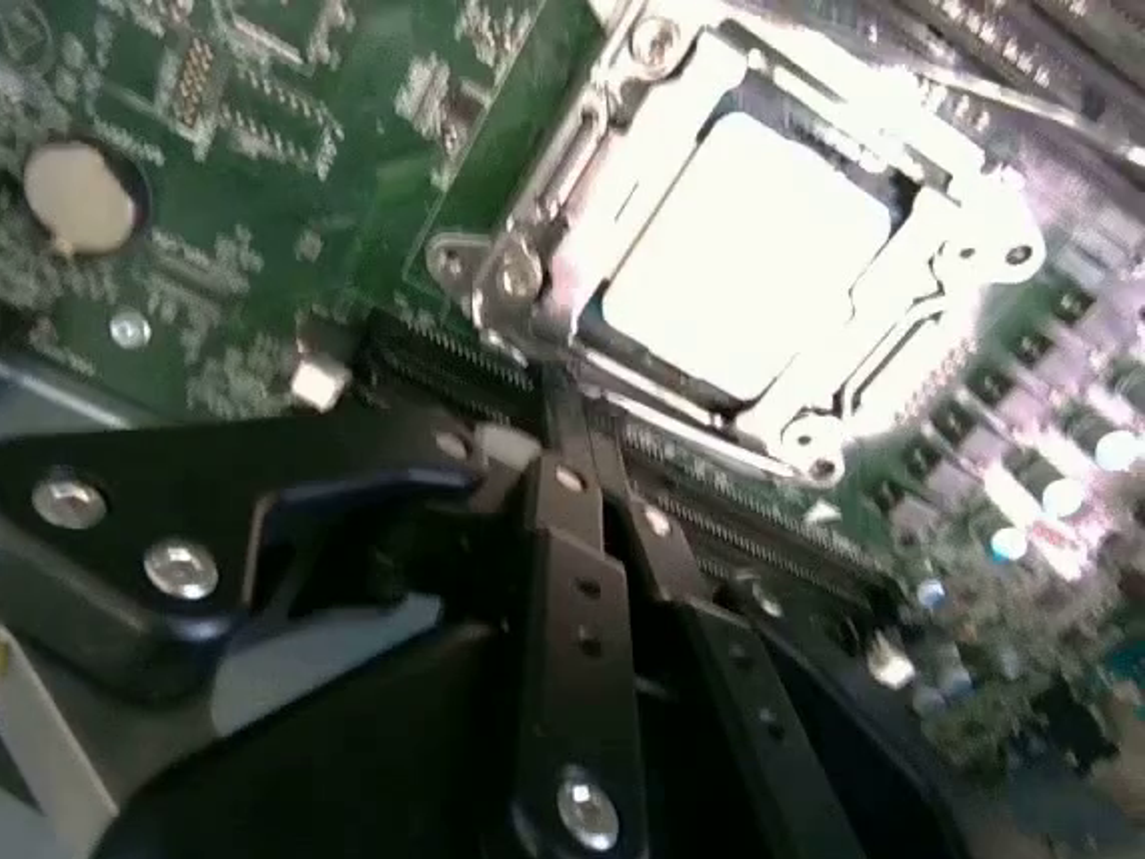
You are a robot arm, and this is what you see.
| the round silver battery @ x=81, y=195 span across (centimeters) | 2.2 |
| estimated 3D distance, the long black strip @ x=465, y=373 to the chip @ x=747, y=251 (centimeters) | 6.0 |
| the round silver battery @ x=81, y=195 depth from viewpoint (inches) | 5.8 |
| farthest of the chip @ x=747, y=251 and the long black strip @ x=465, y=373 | long black strip |
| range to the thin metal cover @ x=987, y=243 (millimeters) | 147 |
